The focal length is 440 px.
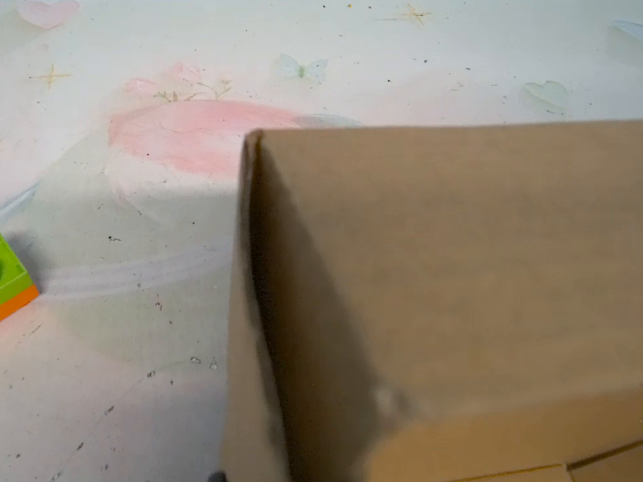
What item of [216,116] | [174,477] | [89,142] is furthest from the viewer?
[216,116]

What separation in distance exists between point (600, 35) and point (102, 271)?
1.599 ft

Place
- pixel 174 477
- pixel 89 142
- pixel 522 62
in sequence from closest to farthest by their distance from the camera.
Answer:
1. pixel 174 477
2. pixel 89 142
3. pixel 522 62

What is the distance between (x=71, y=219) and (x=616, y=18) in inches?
21.13

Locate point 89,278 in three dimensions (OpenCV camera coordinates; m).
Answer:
(-0.126, 0.019, 0.220)

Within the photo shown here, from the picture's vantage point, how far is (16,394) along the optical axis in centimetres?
18.1

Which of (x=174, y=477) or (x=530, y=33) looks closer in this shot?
(x=174, y=477)

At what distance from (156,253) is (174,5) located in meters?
0.27

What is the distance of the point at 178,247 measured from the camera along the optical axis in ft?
0.80

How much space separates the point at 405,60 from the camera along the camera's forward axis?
1.294 ft

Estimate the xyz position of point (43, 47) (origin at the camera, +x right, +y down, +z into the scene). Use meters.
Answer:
(-0.230, -0.149, 0.327)

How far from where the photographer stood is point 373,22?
42.7cm

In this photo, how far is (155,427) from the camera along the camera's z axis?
0.611 feet

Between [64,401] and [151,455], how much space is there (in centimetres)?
4.7

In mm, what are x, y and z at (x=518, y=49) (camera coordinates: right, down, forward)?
(168, -160, 433)

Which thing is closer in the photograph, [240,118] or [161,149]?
[161,149]

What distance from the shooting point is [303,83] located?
35.4 centimetres

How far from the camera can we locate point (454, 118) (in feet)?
1.17

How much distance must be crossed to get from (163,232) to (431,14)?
13.52 inches

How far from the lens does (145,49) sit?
0.35 metres

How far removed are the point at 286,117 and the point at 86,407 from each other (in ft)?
0.73

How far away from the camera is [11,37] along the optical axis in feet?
1.08

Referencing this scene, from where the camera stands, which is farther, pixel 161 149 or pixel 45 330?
pixel 161 149
